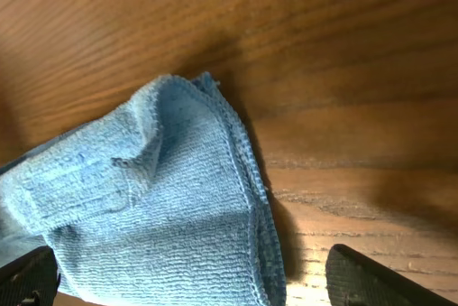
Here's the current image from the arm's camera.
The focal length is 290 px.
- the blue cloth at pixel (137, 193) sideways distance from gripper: 28 millimeters to the left.
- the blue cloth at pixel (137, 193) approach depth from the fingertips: 67 millimeters.
